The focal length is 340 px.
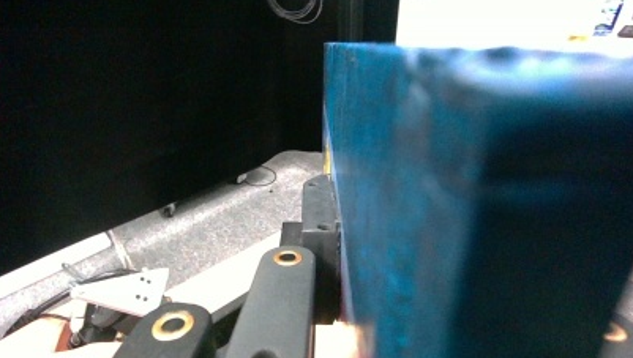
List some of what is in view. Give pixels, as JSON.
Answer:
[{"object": "blue book", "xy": [471, 205]}]

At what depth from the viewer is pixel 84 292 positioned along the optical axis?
0.972 ft

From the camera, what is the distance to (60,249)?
1245mm

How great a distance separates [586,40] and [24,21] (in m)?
1.725

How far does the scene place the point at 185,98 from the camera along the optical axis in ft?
4.339

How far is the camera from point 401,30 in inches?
62.62

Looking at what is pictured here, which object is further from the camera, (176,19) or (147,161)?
(147,161)

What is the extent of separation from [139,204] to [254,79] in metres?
0.713

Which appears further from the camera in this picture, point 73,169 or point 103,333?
point 73,169

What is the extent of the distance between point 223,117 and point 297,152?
2.323 feet

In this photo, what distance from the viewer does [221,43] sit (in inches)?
52.11

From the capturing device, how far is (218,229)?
154.6 cm

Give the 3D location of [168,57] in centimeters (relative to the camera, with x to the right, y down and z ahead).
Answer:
(-52.4, -42.9, 120.6)

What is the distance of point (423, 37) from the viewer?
1515mm

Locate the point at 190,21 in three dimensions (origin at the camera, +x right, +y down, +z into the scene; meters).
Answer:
(-0.446, -0.558, 1.207)

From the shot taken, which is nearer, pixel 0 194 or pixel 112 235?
pixel 0 194

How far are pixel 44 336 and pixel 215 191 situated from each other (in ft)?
5.054

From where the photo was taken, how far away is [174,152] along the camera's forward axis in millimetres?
1396
